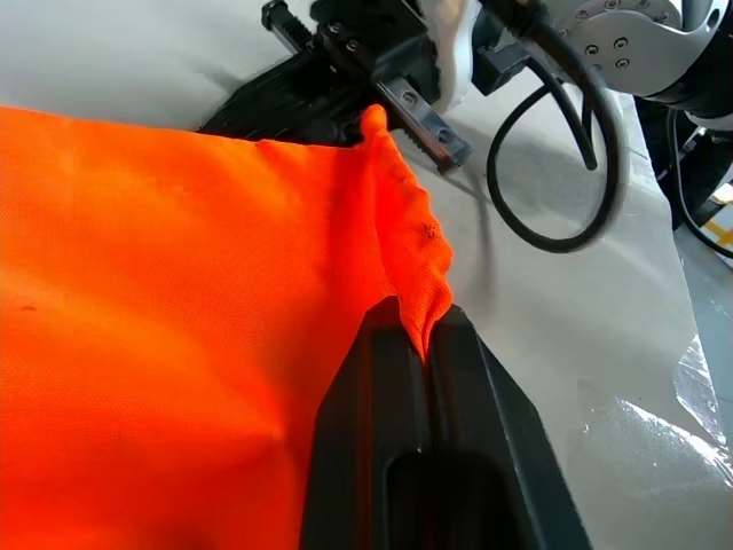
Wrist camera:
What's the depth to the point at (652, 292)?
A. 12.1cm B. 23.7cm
B
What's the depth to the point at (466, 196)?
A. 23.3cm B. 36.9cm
A
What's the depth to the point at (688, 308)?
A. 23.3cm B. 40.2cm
A
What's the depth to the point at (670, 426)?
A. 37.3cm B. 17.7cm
B
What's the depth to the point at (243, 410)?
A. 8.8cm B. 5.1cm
A
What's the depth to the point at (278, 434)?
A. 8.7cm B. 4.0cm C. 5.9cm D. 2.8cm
A
